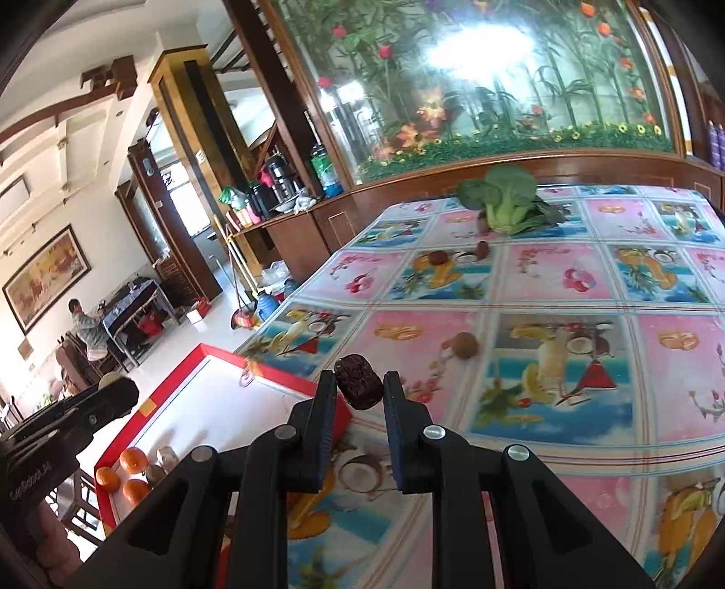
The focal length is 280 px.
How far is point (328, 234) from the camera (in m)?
1.500
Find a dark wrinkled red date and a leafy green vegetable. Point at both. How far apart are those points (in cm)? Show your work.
Dark wrinkled red date: at (358, 383), depth ≈ 11.0 cm
Leafy green vegetable: at (509, 201), depth ≈ 32.8 cm
Gap across the image ≈ 27.4 cm
Depth gap = 32.8 − 11.0 = 21.8 cm
Distance = √(gap across the image² + depth gap²) = √(27.4² + 21.8²) = 35.0 cm
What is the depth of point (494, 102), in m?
0.857
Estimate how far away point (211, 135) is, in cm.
159.2
